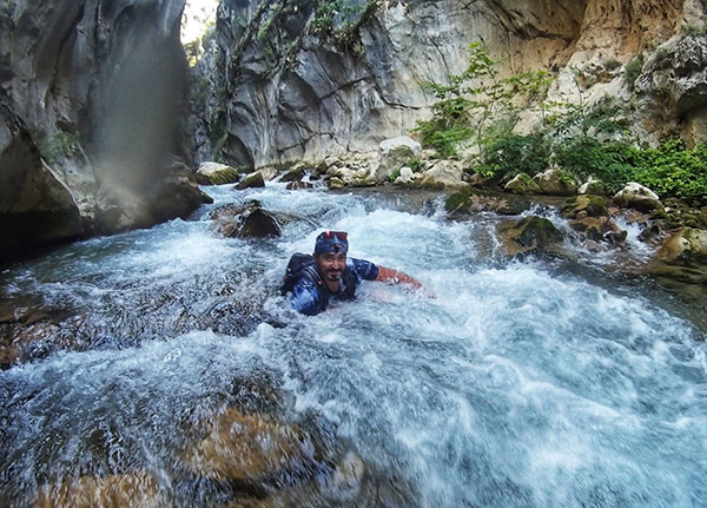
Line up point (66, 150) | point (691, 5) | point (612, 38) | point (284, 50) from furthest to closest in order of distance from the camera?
point (284, 50) > point (612, 38) > point (691, 5) > point (66, 150)

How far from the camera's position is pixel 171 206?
811 centimetres

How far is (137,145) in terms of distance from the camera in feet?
25.8

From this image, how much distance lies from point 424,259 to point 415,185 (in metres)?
6.31

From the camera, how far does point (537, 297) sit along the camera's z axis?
398cm

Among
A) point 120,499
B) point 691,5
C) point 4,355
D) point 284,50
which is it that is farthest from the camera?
point 284,50

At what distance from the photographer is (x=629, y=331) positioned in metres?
3.33

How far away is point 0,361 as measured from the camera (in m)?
2.77

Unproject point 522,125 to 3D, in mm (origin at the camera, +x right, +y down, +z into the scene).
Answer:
(5760, -4375, 13250)

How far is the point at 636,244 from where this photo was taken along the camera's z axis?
5.63m

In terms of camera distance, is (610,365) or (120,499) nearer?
(120,499)

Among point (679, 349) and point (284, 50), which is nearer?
point (679, 349)

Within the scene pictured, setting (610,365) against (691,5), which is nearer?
(610,365)

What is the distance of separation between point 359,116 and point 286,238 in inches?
604

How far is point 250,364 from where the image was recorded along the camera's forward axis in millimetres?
2730

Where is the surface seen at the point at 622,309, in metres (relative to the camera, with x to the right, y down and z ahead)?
(2.57, 0.53, 3.71)

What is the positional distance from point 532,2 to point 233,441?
62.4 ft

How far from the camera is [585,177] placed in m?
8.75

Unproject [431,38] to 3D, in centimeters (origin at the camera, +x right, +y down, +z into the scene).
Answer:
(356, -979, 1766)

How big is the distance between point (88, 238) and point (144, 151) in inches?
94.9

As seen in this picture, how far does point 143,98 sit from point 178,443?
27.6 ft

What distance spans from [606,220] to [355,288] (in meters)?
4.54

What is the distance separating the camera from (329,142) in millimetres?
21828
